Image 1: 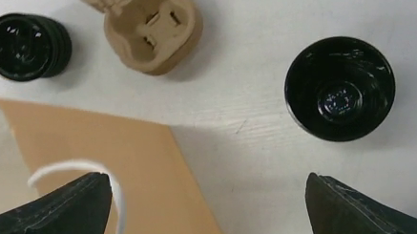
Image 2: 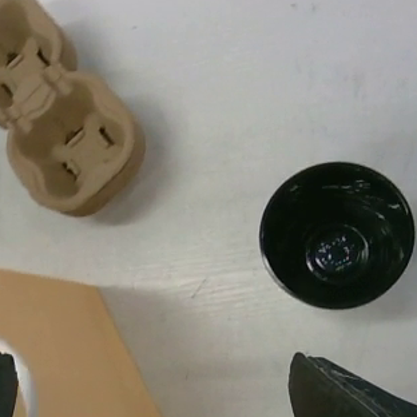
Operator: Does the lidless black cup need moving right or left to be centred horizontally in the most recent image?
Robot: left
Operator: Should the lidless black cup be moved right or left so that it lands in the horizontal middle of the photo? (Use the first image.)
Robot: left
